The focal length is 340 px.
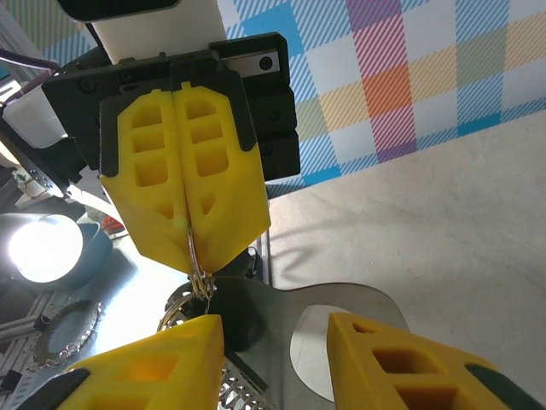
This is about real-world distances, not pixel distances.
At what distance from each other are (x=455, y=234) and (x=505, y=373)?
0.205 m

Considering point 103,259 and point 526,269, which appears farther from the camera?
point 103,259

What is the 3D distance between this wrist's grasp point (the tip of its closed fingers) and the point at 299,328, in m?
0.430

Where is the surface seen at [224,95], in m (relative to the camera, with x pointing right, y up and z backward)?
(-0.016, 0.039, -0.118)

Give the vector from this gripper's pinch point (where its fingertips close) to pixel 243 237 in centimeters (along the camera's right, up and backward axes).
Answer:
(-1.0, 2.5, -1.4)

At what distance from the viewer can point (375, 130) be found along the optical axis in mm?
710

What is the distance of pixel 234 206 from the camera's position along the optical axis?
0.327 ft

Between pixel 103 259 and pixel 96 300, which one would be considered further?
pixel 103 259

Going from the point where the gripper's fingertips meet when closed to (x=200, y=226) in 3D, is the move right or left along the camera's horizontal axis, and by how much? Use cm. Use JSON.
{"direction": "left", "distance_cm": 2.1}

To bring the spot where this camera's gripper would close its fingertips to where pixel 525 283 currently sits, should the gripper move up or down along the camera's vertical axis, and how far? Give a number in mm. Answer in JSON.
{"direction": "down", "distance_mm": 63}

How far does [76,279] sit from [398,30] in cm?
80.6

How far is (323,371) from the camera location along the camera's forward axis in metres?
0.416

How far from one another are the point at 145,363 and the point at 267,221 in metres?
0.058

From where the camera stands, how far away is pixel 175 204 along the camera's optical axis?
97 mm

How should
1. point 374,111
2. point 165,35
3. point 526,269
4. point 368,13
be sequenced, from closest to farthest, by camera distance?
point 165,35, point 526,269, point 368,13, point 374,111

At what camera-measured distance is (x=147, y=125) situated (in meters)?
0.118

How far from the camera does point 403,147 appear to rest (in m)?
0.741

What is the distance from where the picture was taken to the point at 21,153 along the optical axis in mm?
390

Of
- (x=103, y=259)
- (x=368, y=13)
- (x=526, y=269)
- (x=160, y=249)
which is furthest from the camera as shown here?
(x=103, y=259)

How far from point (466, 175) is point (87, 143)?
616 millimetres

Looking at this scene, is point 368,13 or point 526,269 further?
point 368,13

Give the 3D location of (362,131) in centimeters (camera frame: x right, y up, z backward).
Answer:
(19.7, 15.9, -70.9)

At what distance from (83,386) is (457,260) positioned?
20.60 inches

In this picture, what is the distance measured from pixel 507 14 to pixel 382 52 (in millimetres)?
215

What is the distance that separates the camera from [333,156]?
74.8 centimetres

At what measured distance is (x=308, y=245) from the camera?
607mm

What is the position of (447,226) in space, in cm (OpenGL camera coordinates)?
(28.3, -3.3, -52.8)
